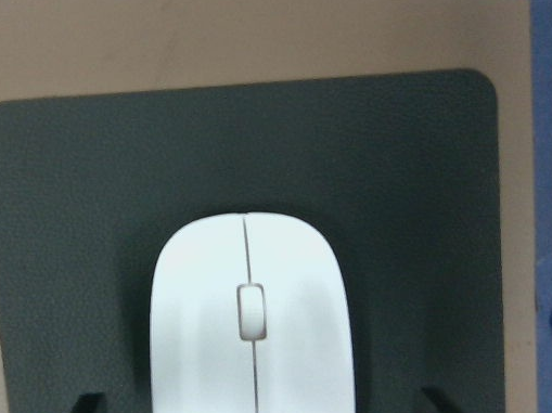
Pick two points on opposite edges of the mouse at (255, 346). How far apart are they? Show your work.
Real size ≈ 5.8 cm
Edges: (151, 346), (351, 346)
Size in pixels = 351 − 151 = 200 px
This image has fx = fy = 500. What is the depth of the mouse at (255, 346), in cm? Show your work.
Distance from the camera = focal length × real size ÷ size in pixels = 500 × 5.8 ÷ 200 = 14.5 cm
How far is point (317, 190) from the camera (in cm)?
16.2
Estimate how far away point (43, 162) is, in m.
0.155
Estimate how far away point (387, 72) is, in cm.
16.0
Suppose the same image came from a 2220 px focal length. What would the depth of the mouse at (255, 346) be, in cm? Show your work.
Distance from the camera = focal length × real size ÷ size in pixels = 2220 × 5.8 ÷ 200 = 64.4 cm
